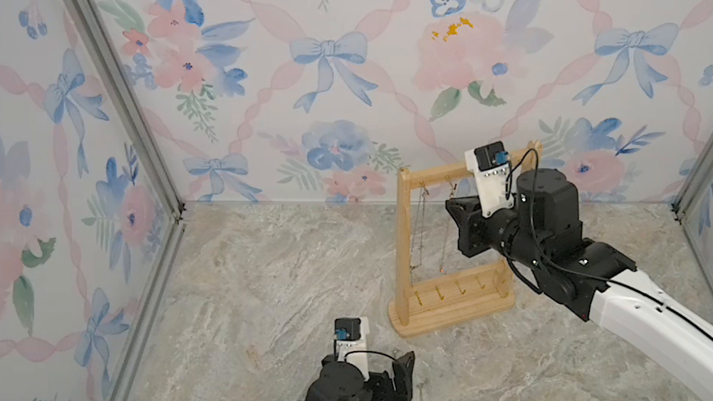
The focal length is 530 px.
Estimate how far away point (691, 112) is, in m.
1.08
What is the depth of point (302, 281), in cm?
110.3
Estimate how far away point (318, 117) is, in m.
1.08
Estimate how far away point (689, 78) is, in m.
1.02
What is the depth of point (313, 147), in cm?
114.6
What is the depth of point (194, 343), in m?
1.01
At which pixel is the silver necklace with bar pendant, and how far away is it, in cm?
(424, 189), 77.9 cm
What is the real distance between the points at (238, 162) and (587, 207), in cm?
80.2
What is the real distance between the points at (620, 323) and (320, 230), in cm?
76.1
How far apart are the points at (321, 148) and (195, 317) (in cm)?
43.6
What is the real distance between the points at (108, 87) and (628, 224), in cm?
110.8
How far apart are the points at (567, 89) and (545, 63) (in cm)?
7.7
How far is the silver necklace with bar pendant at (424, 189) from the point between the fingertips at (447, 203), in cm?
4.6
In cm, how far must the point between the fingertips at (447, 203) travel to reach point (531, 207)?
20.6
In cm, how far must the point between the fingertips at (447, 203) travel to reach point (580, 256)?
24.8
